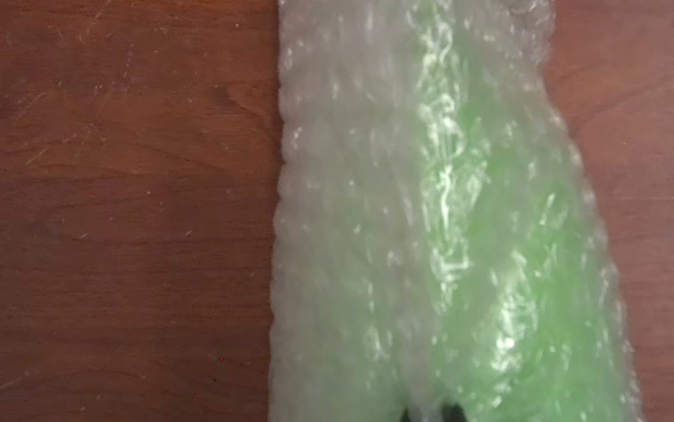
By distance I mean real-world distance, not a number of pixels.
Straight-line distance, pixel (670, 265) to pixel (200, 191): 17.0 centimeters.
From the viewpoint of this photo, pixel (18, 141) is 22.4 centimeters away.
The camera sees pixel (219, 141) at a depth of 19.4 centimeters.
Of pixel (135, 361) and pixel (640, 155), the one in front from the camera's view is pixel (640, 155).
